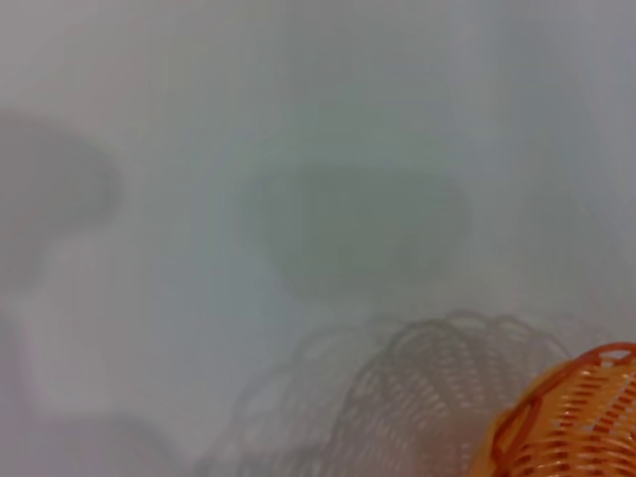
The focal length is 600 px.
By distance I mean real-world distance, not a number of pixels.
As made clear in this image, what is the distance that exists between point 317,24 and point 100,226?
0.424ft

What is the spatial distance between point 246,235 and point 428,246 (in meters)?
0.09

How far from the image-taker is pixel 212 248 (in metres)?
0.20

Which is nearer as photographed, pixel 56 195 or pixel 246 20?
pixel 56 195

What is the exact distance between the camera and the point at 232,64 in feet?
0.74

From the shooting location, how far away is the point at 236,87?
0.737 ft

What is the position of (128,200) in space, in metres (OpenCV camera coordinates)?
(-0.058, -0.013, 0.192)

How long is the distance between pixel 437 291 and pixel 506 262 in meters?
0.05

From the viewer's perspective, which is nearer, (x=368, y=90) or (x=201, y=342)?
(x=201, y=342)

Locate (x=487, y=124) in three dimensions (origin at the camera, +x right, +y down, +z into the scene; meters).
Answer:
(0.088, -0.058, 0.304)

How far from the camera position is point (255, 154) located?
0.22 m

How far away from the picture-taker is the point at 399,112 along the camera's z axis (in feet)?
0.89

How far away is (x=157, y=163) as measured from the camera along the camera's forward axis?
20.1 cm

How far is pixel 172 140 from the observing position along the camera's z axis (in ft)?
0.67

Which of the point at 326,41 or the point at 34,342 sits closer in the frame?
the point at 34,342

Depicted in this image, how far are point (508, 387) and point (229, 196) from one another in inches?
6.09

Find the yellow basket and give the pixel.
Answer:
[571,423]

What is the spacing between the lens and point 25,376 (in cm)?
16.5
